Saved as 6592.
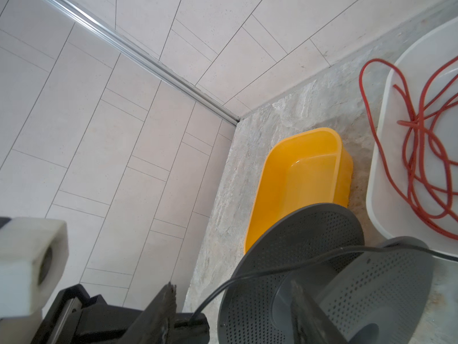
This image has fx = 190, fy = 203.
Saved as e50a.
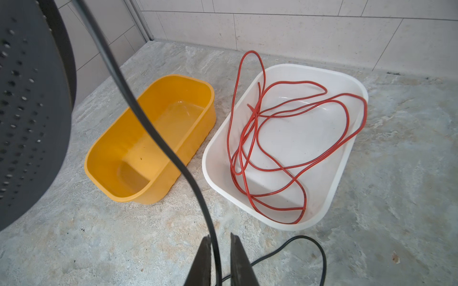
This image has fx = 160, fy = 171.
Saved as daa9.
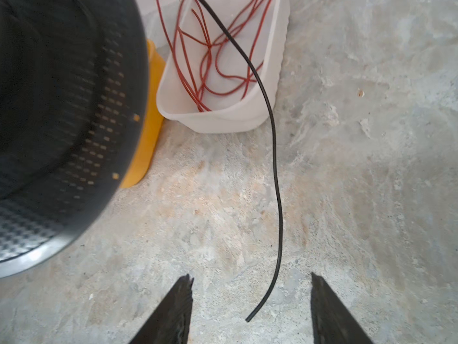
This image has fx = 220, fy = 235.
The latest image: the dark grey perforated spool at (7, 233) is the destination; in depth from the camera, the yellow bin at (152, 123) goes closer
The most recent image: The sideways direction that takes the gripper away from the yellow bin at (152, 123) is right.
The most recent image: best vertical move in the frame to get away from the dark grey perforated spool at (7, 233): down
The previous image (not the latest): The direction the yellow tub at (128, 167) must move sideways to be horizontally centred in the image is right.
